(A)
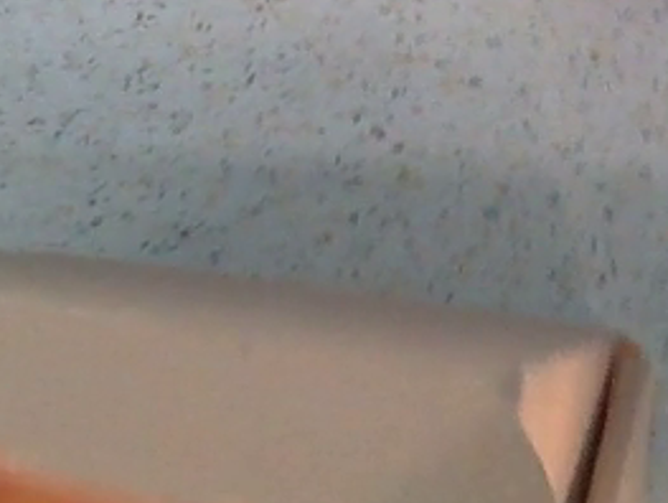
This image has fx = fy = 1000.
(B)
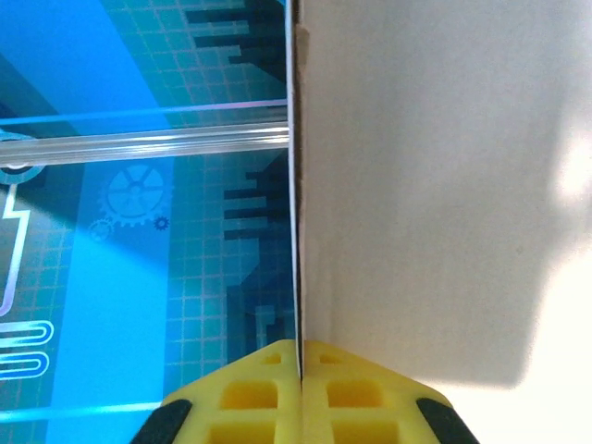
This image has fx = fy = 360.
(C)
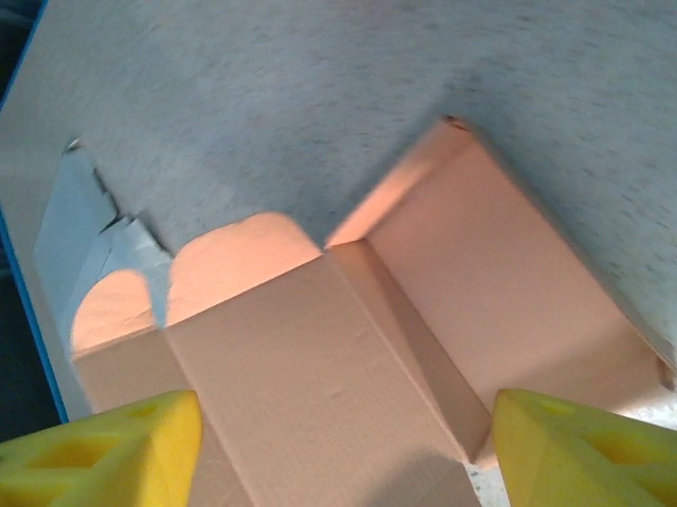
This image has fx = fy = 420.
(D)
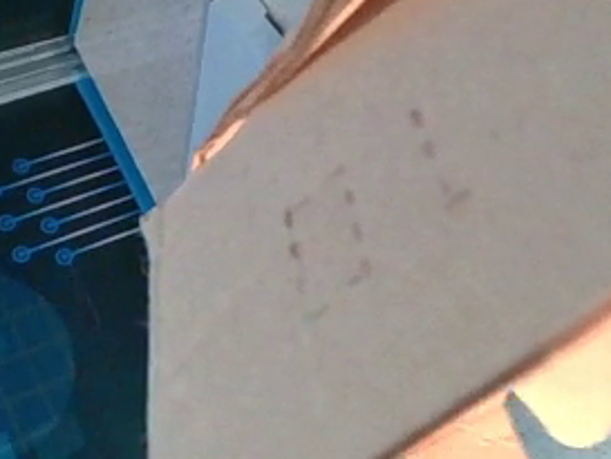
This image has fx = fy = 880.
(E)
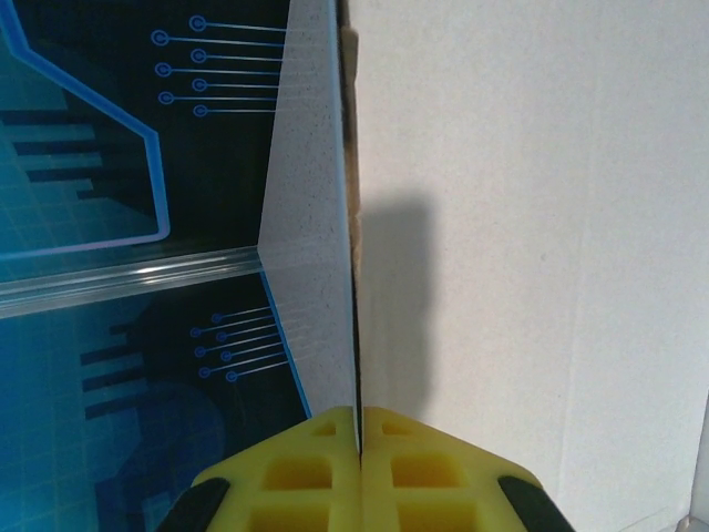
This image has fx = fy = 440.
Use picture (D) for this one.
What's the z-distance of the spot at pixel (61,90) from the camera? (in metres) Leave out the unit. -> 0.932
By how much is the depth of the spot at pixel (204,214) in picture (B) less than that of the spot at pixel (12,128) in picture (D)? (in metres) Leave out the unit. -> 0.176
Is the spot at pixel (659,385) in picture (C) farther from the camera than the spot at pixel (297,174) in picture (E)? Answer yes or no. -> no
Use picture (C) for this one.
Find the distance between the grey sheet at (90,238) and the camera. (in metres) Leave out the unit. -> 0.459
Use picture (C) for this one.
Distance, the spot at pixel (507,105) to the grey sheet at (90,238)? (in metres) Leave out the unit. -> 0.443
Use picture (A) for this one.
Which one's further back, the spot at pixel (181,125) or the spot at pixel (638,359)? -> spot at pixel (181,125)
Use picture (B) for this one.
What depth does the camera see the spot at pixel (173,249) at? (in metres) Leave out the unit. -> 0.695
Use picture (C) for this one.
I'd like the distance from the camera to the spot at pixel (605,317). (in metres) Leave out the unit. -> 0.207
